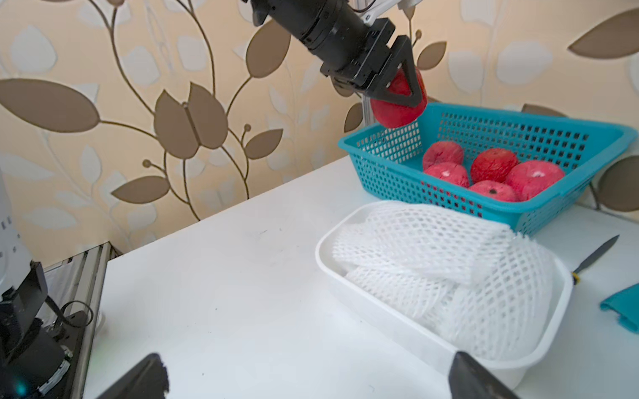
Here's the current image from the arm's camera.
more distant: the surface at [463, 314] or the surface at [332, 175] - The surface at [332, 175].
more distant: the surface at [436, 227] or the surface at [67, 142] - The surface at [67, 142].
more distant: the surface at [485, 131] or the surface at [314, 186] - The surface at [314, 186].
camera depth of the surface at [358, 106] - 83.3 cm.
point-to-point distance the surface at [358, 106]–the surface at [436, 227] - 57.3 cm.
